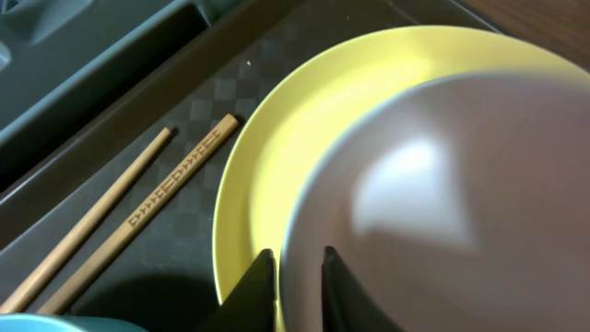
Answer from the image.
In the eye-in-hand camera, the up/down gap between the gripper's aim and the chopstick seen at (29, 289) is 44 millimeters down.
The off-center distance of the chopstick seen at (29, 289) from the gripper centerline is 127 millimeters to the left.
Counting only the direction the gripper points, the chopstick seen at (29, 289) is ahead of the jaw tips by 33 millimeters.
